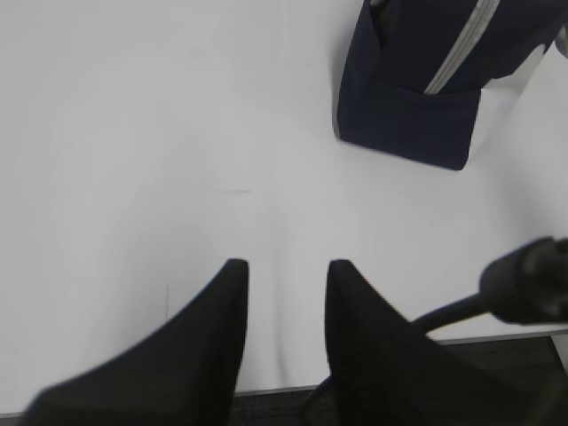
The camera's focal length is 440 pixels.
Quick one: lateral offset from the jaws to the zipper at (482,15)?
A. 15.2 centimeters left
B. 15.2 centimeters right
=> B
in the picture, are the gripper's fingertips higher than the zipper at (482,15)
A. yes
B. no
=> B
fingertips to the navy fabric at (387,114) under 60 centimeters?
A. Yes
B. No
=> A
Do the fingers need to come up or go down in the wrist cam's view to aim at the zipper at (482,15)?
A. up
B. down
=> A
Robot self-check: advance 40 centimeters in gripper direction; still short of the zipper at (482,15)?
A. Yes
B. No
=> B
